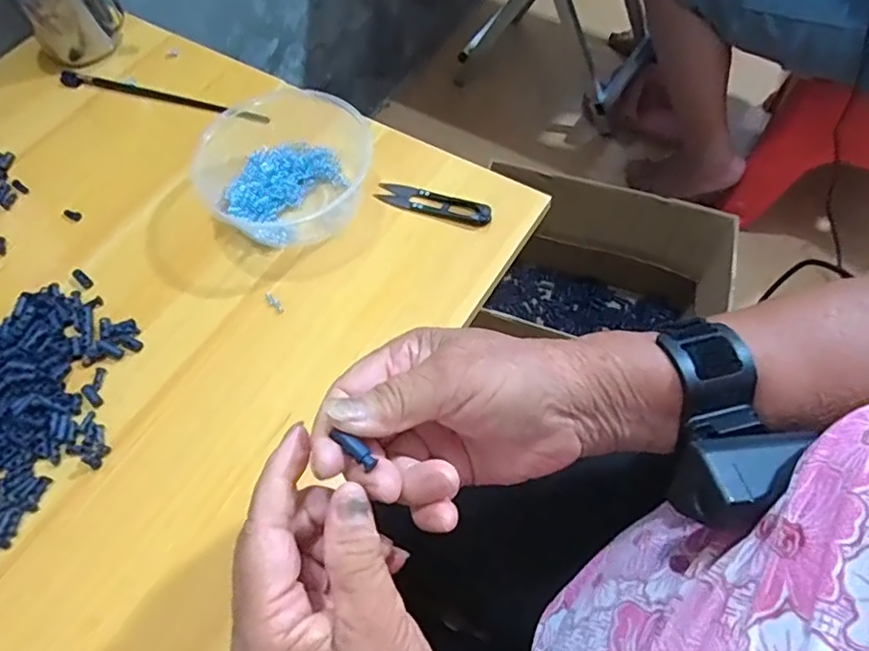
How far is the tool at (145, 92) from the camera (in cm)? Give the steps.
Edges: (60, 76), (270, 121)
Actual span across the line of sight ≈ 21.1 cm
Span in the image = √((270 - 60)² + (121 - 76)²) = 215 px
Focal length ≈ 590 px
Depth = focal length × actual span / span in the image = 590 × 21.1 / 215 = 57.9 cm
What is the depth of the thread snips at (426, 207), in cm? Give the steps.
Edges: (376, 193), (491, 221)
Actual span across the line of sight ≈ 10.2 cm
Span in the image = √((491 - 376)² + (221 - 193)²) = 118 px
Depth = focal length × actual span / span in the image = 590 × 10.2 / 118 = 51.0 cm
